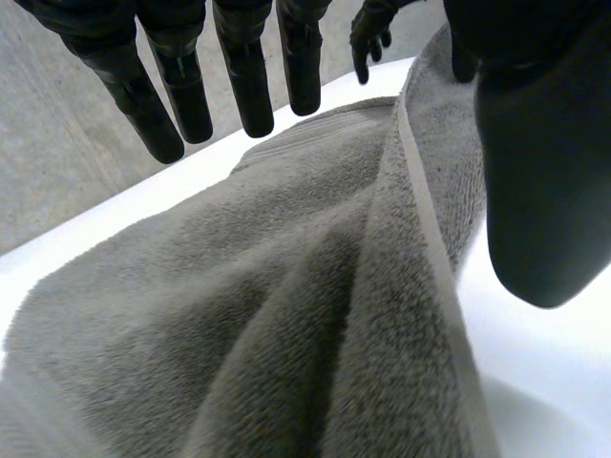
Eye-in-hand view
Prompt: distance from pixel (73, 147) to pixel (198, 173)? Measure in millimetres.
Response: Around 223 mm

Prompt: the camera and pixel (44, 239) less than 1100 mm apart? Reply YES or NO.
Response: YES

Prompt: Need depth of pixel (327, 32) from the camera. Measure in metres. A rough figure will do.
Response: Around 0.91 m

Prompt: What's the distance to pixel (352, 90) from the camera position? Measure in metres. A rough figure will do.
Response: Around 0.73 m

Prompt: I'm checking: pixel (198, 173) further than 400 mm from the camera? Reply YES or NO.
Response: YES

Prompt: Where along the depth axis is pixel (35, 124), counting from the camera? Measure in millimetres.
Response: Around 607 mm

